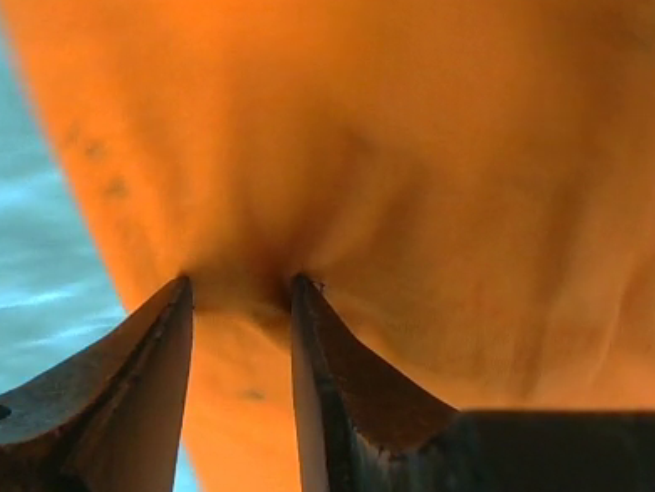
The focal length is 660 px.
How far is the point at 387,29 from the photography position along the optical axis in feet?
0.340

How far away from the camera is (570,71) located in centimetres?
10.6

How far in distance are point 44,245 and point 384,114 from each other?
89mm

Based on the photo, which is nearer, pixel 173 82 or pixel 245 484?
pixel 173 82

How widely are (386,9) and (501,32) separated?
18mm

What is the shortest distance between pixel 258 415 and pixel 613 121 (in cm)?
12.5

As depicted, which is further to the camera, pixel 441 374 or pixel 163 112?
pixel 441 374

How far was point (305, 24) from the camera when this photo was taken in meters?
0.104

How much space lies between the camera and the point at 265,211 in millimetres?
135

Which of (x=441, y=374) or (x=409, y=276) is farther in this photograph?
(x=441, y=374)

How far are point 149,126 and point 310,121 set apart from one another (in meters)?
0.031

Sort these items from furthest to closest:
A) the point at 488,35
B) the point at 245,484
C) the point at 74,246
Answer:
the point at 245,484, the point at 74,246, the point at 488,35

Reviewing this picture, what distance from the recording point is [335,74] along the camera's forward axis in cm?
11.0

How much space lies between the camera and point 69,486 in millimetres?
60

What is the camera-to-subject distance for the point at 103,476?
68mm

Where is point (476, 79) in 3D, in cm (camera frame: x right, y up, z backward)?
(2.4, 2.7, -10.9)

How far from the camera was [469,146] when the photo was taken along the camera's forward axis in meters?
0.118

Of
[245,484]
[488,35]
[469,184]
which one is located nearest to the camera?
[488,35]

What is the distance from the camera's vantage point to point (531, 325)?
0.148 metres

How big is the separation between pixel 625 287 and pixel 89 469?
11.0cm

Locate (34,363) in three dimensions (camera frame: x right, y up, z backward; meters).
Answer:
(-0.088, -0.036, -0.192)

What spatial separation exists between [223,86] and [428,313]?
6.9 cm

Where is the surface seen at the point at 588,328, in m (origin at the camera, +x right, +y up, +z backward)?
(0.055, -0.017, -0.145)
